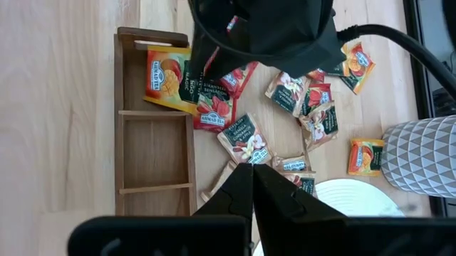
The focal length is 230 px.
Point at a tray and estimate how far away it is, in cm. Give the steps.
Pixel: (155, 185)
Endpoints: (114, 121), (191, 121)
Span in pixels = 191 − 114 = 77 px
Physical span ≈ 7.6 cm
Distance from the camera = focal length × physical span ÷ span in pixels = 230 × 7.6 ÷ 77 = 22.7 cm
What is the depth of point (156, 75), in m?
0.25
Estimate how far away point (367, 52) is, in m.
0.44
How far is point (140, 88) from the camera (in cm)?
27.8
